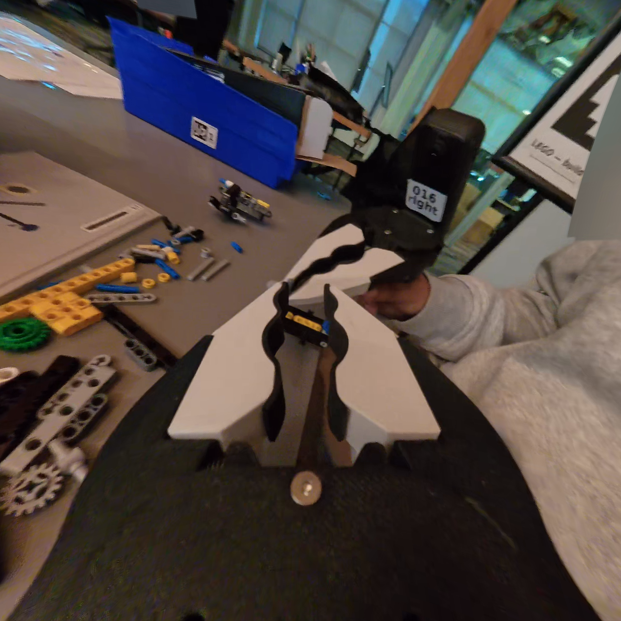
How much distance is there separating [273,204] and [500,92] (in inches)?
232.95

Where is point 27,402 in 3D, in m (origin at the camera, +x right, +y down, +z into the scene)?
(-0.130, 0.042, 0.119)

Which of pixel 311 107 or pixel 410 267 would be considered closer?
pixel 410 267

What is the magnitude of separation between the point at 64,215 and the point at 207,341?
21.8cm

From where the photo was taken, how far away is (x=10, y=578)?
0.091 m

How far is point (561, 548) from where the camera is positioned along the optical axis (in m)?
0.124

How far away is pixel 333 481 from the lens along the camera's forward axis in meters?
0.051

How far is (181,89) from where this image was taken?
0.380 m

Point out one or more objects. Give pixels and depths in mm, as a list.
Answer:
- green gear (21, 334): 137 mm
- small built assembly (240, 203): 330 mm

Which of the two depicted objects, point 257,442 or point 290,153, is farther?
point 290,153

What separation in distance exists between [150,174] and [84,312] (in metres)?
0.236

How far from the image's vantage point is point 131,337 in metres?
0.163

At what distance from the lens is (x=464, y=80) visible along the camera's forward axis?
6.763ft

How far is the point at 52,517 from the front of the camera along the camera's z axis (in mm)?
104

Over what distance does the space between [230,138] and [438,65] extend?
5574 mm

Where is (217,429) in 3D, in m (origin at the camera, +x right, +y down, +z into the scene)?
(-0.023, 0.029, 0.064)

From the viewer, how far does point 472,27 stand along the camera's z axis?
191.6 centimetres
